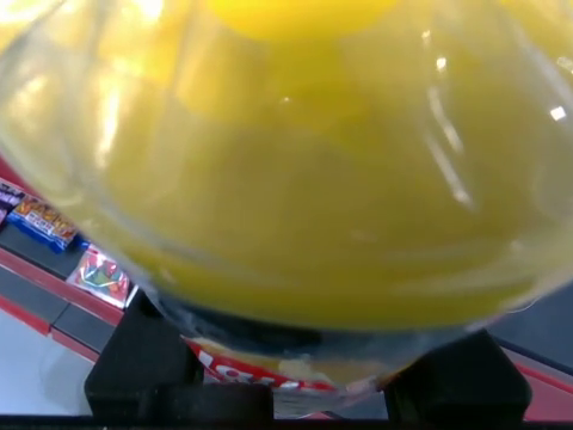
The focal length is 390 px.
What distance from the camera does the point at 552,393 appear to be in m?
0.25

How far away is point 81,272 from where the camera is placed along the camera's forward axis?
70.1cm

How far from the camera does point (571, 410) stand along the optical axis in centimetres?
25.1

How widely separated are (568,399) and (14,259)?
847 mm

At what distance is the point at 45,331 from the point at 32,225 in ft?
1.60

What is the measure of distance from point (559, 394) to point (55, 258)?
0.77 meters

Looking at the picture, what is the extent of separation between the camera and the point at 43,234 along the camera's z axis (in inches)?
28.47

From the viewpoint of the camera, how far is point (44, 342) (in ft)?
3.58

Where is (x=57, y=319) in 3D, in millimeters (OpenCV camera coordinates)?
(-653, 299, 1060)

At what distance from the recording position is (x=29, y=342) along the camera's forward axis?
108.9 cm

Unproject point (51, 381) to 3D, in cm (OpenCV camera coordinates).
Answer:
(-65.8, 46.8, 103.8)

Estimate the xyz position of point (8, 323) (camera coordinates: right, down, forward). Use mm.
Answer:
(-846, 330, 1118)

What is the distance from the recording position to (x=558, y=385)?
0.809 ft

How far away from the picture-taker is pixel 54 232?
724mm

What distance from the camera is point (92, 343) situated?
40.58 inches
